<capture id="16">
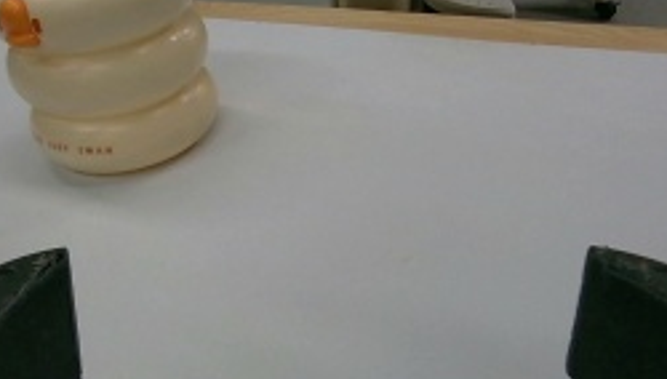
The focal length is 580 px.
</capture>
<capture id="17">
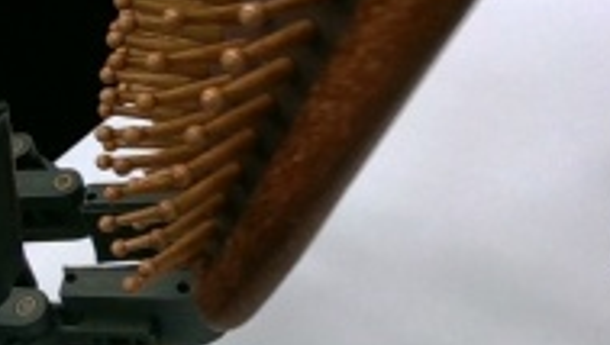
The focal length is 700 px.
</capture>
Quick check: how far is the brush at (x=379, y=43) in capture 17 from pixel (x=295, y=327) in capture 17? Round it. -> 0.21 m
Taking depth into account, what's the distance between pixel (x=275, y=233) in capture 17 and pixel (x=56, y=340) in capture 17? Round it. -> 0.09 m
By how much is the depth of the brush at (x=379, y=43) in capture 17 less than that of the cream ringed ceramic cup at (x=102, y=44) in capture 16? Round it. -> 0.17 m
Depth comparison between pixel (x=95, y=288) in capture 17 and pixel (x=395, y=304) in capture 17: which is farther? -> pixel (x=395, y=304) in capture 17
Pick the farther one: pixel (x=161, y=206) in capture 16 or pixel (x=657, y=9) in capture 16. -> pixel (x=657, y=9) in capture 16
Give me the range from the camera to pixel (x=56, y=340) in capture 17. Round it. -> 0.17 m
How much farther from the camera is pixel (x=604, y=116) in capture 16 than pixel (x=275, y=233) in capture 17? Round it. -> 0.21 m
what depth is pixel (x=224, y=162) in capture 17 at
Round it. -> 0.11 m
